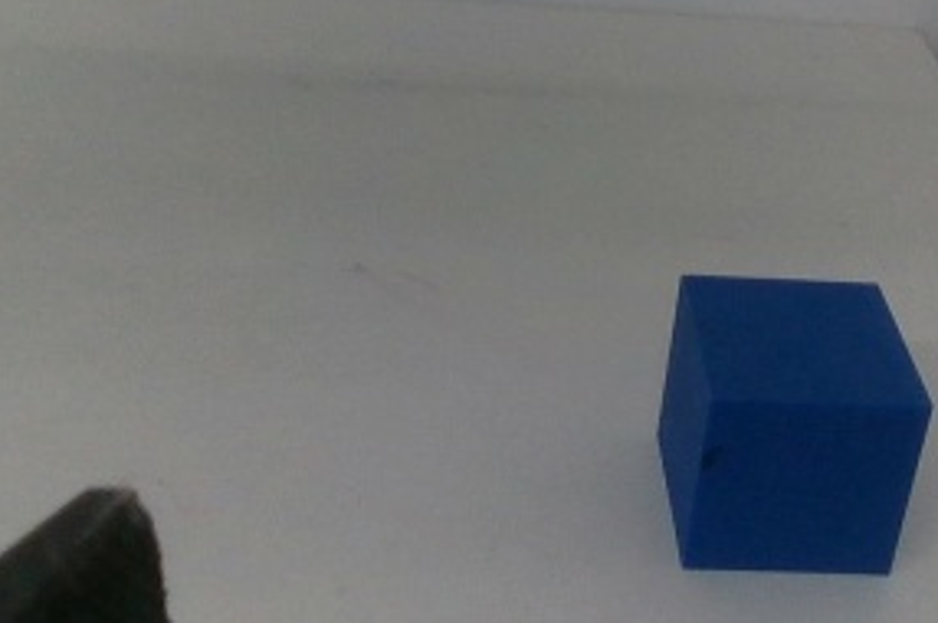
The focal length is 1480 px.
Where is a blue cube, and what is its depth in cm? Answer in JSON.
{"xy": [788, 421], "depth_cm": 32.3}
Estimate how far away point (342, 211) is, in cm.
47.7
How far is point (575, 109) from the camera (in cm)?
55.7
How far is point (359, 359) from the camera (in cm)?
40.6
